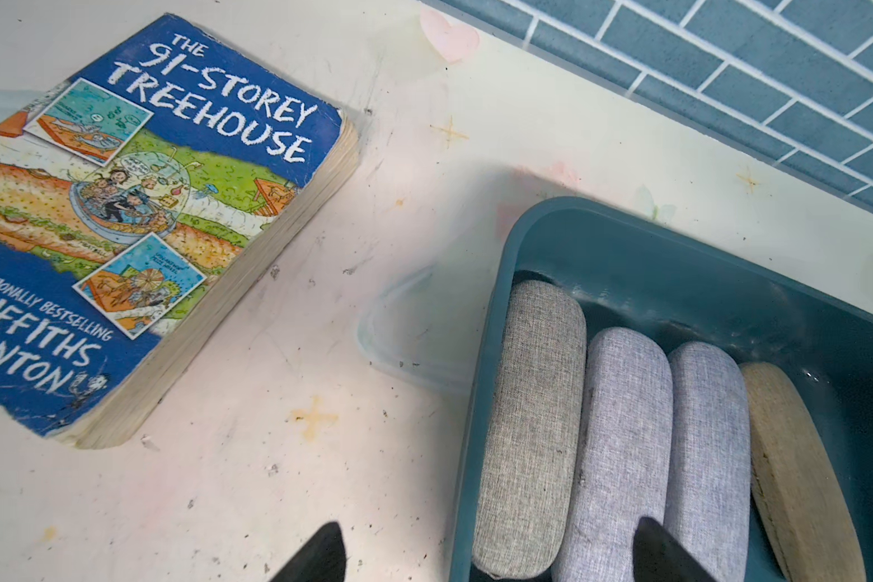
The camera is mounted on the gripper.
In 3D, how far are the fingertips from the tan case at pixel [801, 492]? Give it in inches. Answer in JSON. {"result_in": 10.5}
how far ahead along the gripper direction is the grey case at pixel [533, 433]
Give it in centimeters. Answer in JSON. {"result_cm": 9.3}
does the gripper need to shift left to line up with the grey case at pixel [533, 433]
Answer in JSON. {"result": false}
